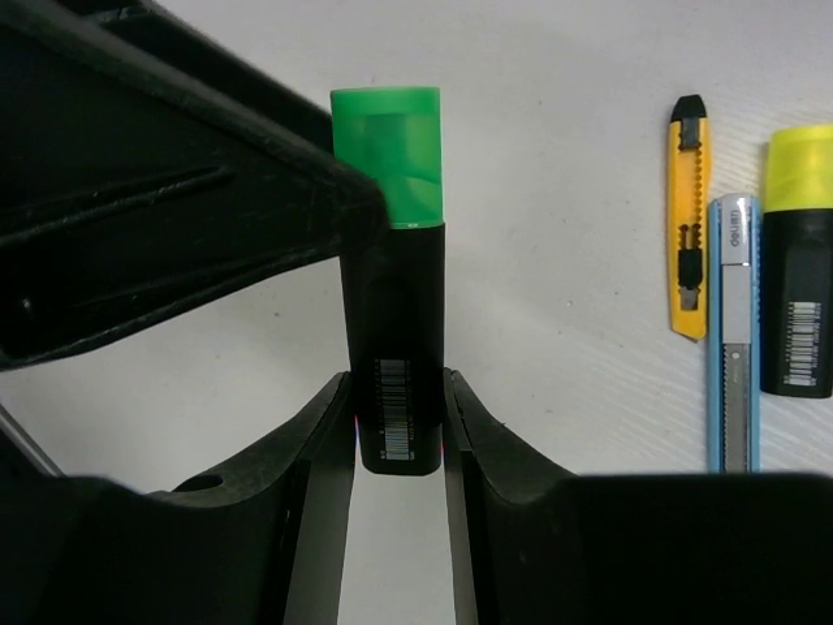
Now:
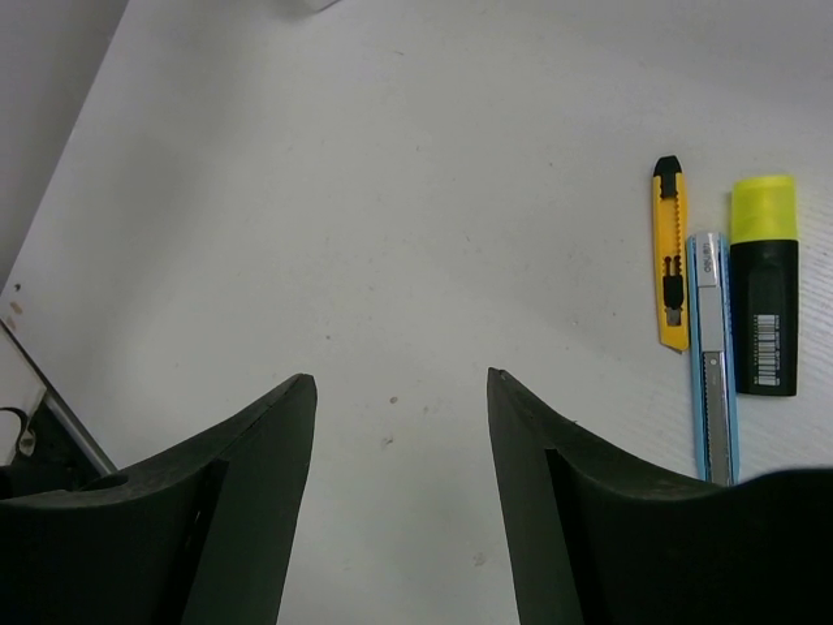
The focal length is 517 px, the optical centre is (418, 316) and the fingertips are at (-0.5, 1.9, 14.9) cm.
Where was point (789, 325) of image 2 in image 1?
[832, 314]
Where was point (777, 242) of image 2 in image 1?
[825, 212]
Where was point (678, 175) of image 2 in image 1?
[703, 120]
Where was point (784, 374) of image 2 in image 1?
[821, 373]
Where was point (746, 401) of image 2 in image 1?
[772, 401]
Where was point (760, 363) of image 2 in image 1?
[793, 360]
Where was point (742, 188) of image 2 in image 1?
[784, 140]
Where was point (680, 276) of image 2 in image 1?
[698, 250]
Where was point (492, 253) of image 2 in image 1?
[469, 215]
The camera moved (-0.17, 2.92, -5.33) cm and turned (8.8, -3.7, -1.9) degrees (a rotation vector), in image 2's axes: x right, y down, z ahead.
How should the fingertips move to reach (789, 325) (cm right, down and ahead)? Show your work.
Same point in image 1: (832, 314)
Lens distortion: small
With the camera's turn undone = (832, 314) rotated by (-8.8, 3.7, 1.9) degrees = (895, 412)
Shift in x = 895 - 789 = 106 px
Pixels from centre = 895 - 418 = 477 px
Depth = (focal length * move right - pixels from centre * move ahead) / shift = (517 * (-0.17) - 477 * (-5.33)) / 106 = (-87.89 - (-2542.41)) / 106 = 2454.52 / 106 = 23.2 cm
Right of the camera: about 17.0 cm
Down from the camera: about 0.4 cm
Offset = (right, down, depth) - fingertips = (17.0, 0.4, 23.2) - (-0.5, 1.9, 14.9) = (17.5, -1.5, 8.3) cm
If I closed now, would that point be between the fingertips? no
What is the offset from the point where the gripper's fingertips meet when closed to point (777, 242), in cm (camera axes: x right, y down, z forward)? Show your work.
Same point in image 1: (825, 212)
Lens distortion: small
With the camera's turn undone = (825, 212) rotated by (-8.8, 3.7, 1.9) degrees = (876, 304)
Shift in x = 876 - 777 = 99 px
Pixels from centre = 876 - 418 = 458 px
Depth = (focal length * move right - pixels from centre * move ahead) / shift = (517 * (-0.17) - 458 * (-5.33)) / 99 = (-87.89 - (-2441.14)) / 99 = 2353.25 / 99 = 23.8 cm
Right of the camera: about 16.8 cm
Down from the camera: about -3.4 cm
Offset = (right, down, depth) - fingertips = (16.8, -3.4, 23.8) - (-0.5, 1.9, 14.9) = (17.3, -5.3, 8.9) cm
If I closed now, would that point be between the fingertips? no
